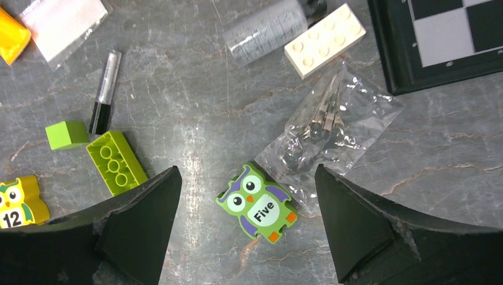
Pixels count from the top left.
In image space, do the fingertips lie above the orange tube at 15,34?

no

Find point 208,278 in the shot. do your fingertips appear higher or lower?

higher

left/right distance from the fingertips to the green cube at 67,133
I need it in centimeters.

18.4 centimeters to the left

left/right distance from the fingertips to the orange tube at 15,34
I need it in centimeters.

25.3 centimeters to the left

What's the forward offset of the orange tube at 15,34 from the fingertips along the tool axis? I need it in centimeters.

18.5 centimeters

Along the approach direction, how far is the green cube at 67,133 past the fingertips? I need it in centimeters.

9.0 centimeters

